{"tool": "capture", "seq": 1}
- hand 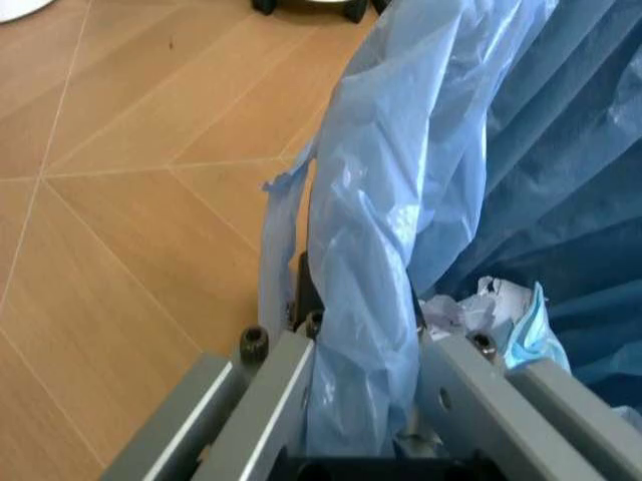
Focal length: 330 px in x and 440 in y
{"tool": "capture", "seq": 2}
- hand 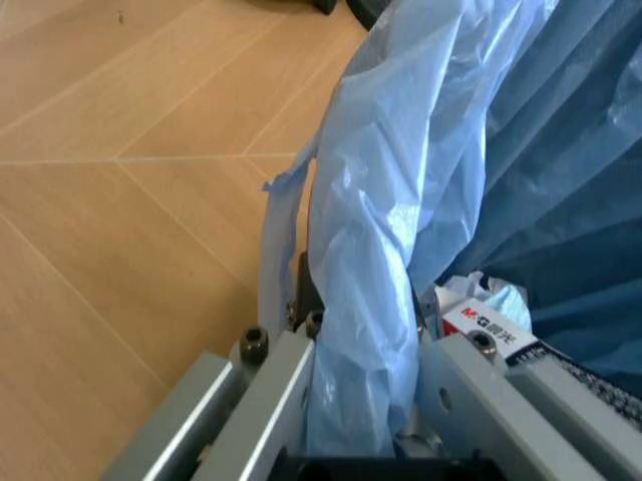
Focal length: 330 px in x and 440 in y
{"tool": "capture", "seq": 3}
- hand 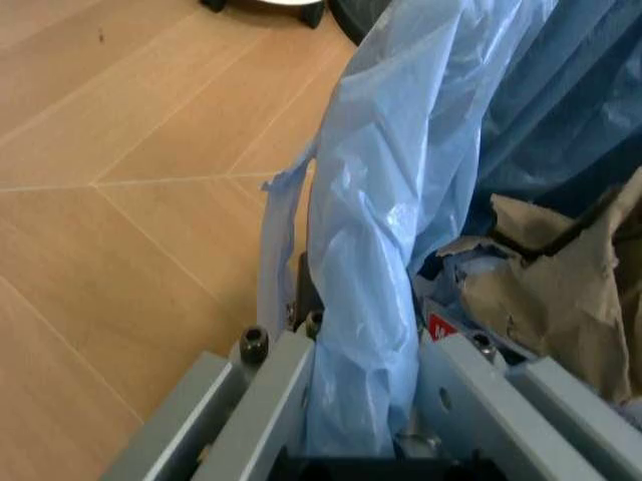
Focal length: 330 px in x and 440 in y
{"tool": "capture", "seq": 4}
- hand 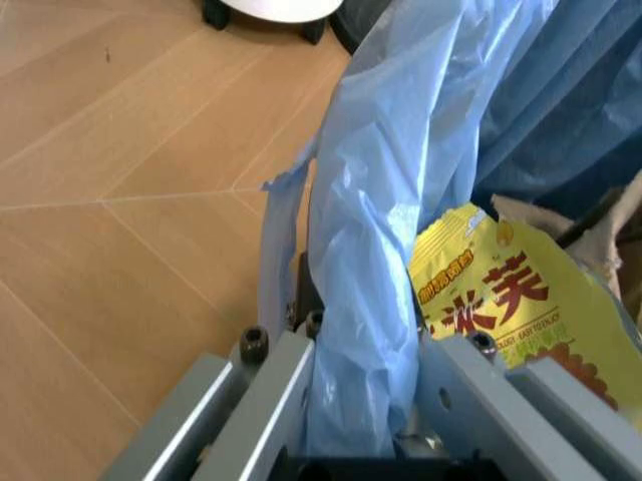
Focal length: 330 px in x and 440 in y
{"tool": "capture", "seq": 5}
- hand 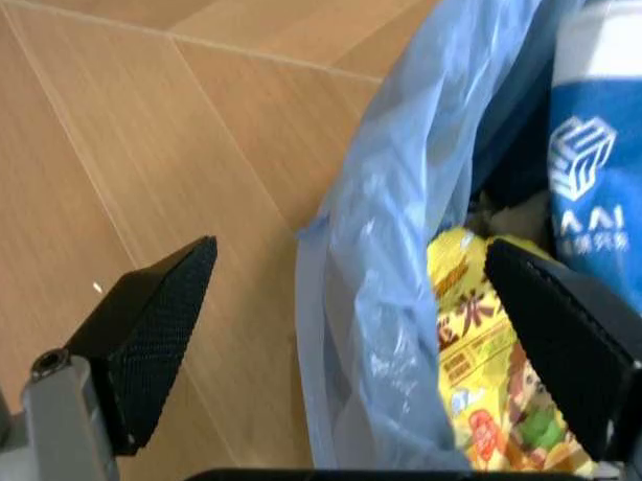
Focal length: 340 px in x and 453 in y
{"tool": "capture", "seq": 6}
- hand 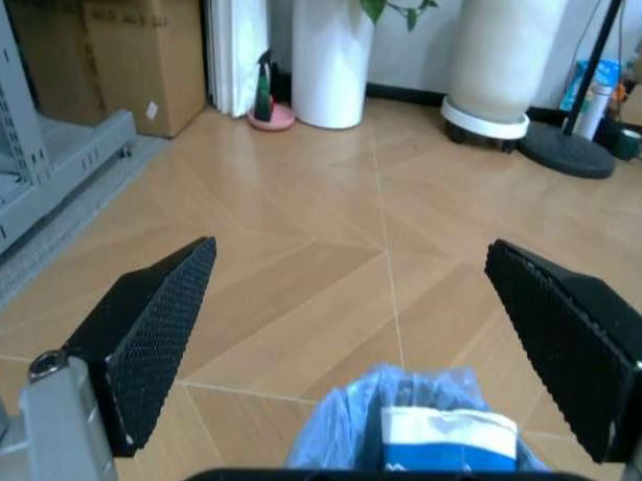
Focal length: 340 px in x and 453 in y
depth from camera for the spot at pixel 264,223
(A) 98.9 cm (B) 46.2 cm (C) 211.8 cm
A
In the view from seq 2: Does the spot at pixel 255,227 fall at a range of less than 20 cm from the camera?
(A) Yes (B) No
B
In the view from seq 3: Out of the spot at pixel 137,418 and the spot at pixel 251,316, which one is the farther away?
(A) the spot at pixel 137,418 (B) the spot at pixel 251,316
B
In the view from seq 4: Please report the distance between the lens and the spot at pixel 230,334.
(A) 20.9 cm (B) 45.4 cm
B
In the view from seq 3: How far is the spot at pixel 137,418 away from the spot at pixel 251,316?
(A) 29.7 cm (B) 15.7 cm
B
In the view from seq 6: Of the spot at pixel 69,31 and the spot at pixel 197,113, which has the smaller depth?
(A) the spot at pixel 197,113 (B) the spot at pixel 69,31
B
